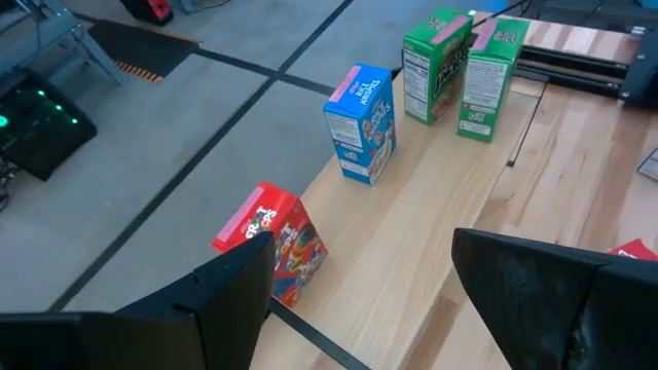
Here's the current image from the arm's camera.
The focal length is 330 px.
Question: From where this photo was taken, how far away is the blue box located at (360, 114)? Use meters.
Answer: approximately 0.319 meters

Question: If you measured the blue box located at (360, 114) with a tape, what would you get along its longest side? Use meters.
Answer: approximately 0.135 meters

